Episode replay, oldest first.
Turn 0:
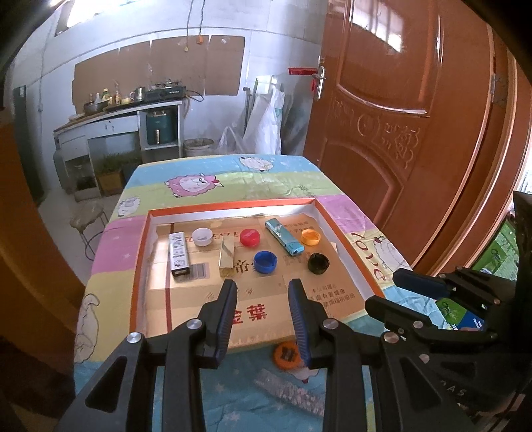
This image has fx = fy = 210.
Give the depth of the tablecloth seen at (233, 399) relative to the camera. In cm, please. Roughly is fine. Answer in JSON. {"value_cm": 15}
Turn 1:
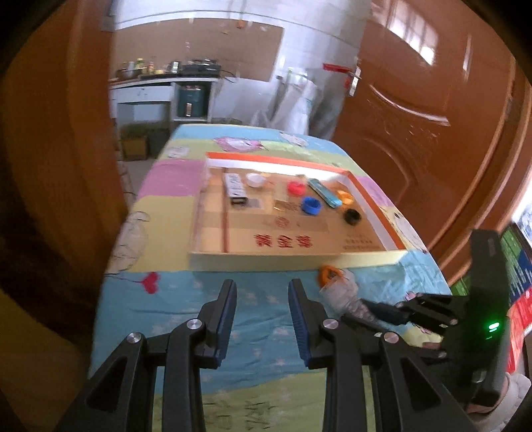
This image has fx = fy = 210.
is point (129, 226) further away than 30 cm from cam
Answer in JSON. {"value": false}
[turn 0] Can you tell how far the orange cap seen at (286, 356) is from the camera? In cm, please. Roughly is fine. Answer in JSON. {"value_cm": 18}
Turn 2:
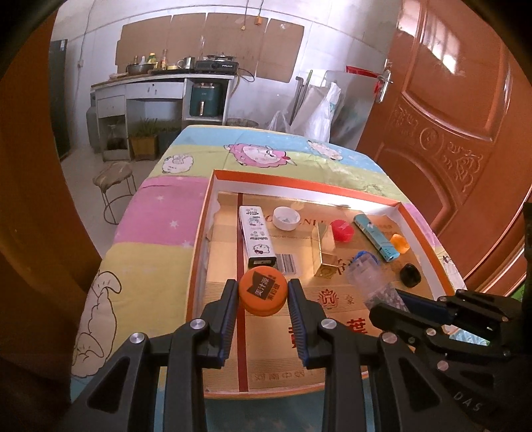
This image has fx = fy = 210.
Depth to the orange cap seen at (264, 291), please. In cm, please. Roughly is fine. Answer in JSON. {"value_cm": 11}
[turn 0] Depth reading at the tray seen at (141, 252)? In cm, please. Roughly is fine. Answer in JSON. {"value_cm": 24}
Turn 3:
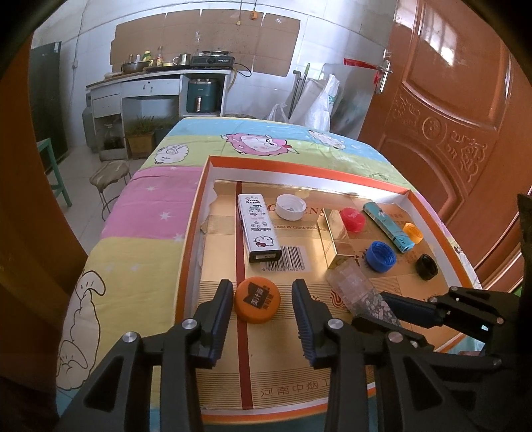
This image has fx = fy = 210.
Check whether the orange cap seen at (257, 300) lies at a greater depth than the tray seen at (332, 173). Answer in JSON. {"value": false}
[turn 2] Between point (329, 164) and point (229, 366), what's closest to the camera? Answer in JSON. {"value": "point (229, 366)"}
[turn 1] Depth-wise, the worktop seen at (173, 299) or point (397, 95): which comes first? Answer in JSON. {"value": "worktop seen at (173, 299)"}
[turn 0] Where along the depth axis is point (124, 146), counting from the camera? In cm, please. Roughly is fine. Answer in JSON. {"value_cm": 143}
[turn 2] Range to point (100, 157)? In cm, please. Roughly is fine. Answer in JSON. {"value_cm": 142}
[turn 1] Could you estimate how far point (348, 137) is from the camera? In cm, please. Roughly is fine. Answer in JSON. {"value_cm": 93}
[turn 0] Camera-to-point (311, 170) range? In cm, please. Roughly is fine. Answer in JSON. {"value_cm": 57}
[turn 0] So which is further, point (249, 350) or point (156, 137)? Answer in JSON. {"value": "point (156, 137)"}
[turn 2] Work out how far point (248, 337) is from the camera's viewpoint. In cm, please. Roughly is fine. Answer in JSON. {"value_cm": 14}
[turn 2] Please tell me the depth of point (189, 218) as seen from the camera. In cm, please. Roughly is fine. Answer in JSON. {"value_cm": 21}
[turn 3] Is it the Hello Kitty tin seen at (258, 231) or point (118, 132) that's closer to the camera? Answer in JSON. {"value": "Hello Kitty tin seen at (258, 231)"}
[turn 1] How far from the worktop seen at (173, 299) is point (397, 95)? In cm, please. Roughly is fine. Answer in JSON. {"value_cm": 97}
